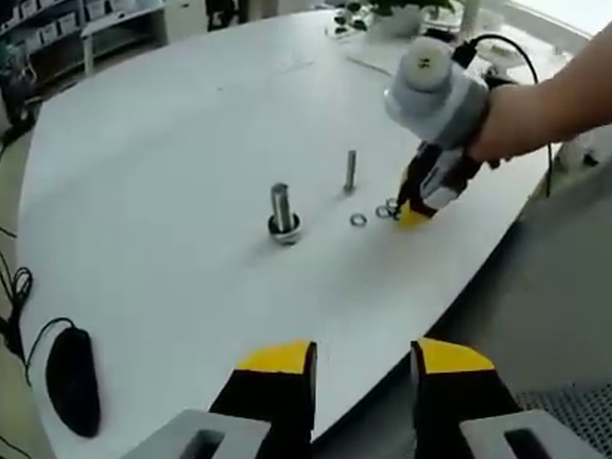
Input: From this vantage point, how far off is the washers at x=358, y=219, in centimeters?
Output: 35.5 centimeters
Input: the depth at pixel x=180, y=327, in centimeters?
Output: 27.7 centimeters
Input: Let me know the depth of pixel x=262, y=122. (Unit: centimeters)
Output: 50.0 centimeters
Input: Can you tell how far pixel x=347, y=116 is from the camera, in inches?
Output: 19.9 inches
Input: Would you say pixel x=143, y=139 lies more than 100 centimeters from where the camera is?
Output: No
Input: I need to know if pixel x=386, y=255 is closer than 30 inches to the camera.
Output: Yes
